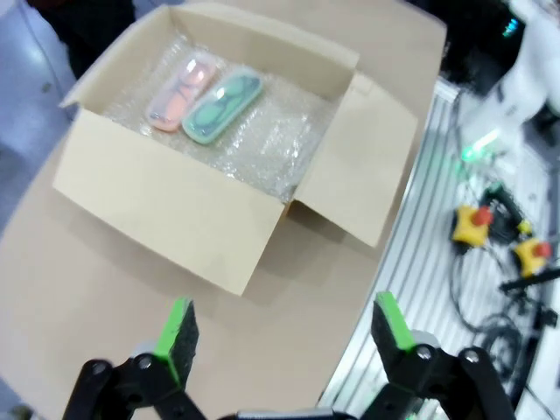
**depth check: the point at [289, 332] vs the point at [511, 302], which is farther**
The point at [511, 302]

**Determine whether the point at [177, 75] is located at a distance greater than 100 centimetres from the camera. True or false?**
False

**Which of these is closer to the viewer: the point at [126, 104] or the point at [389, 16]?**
The point at [126, 104]

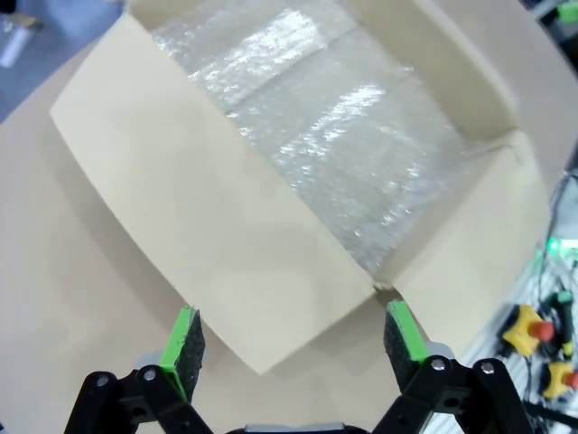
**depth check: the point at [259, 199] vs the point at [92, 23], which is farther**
The point at [92, 23]

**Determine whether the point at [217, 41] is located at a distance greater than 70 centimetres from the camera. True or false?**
False

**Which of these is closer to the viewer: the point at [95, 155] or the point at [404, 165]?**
The point at [95, 155]

